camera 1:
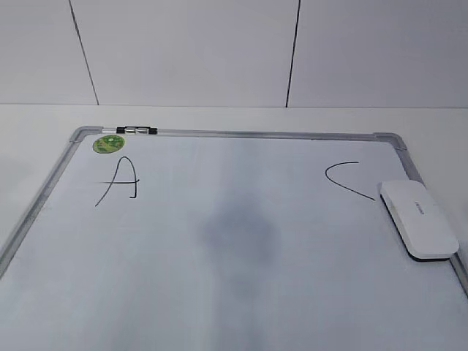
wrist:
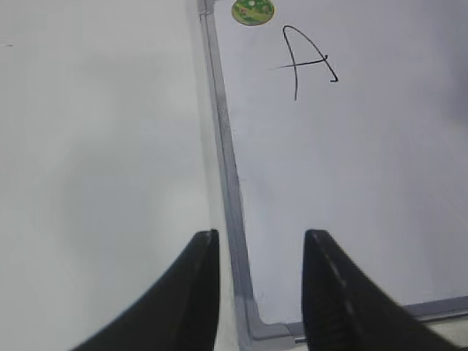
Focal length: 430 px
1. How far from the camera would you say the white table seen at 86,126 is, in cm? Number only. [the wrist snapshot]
49.7
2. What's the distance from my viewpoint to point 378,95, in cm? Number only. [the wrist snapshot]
48.6
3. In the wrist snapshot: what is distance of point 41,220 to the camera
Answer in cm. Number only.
45.4
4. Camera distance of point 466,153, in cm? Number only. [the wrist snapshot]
45.0
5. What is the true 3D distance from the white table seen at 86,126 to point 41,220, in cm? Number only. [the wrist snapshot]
11.2
